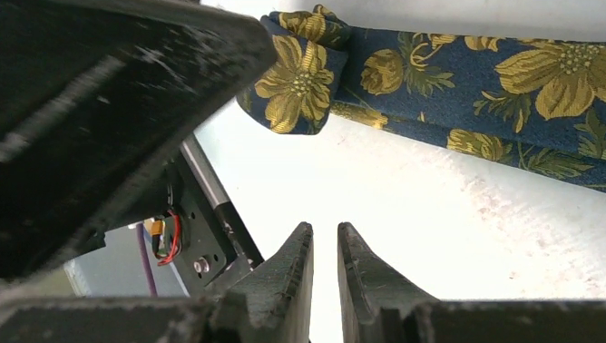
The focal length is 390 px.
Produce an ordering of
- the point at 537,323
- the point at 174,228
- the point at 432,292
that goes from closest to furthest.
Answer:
1. the point at 537,323
2. the point at 432,292
3. the point at 174,228

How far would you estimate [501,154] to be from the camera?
14.8cm

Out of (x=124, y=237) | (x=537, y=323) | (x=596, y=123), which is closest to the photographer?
(x=537, y=323)

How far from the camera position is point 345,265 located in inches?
3.94

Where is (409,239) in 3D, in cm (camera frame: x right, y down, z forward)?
(5.4, 3.4, 19.5)

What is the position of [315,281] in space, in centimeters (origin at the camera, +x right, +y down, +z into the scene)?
(0.8, 7.3, 25.5)

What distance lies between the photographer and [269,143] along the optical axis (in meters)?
0.256

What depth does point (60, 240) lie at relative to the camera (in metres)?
0.088

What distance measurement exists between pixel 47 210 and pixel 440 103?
134mm

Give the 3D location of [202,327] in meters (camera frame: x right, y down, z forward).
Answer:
(-0.009, 0.014, 0.035)

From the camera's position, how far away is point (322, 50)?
0.154 meters

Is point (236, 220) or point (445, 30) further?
point (236, 220)

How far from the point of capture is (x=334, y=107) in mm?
206

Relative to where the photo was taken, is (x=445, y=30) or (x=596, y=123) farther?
(x=445, y=30)

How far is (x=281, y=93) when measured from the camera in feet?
0.523

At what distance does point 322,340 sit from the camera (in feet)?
0.865

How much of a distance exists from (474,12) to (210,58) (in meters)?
0.112

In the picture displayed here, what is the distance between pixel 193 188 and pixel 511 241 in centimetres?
24.4

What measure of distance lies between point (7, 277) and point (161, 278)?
0.345 meters

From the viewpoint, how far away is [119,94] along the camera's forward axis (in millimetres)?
88

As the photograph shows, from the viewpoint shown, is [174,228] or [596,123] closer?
[596,123]

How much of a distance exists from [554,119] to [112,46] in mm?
132
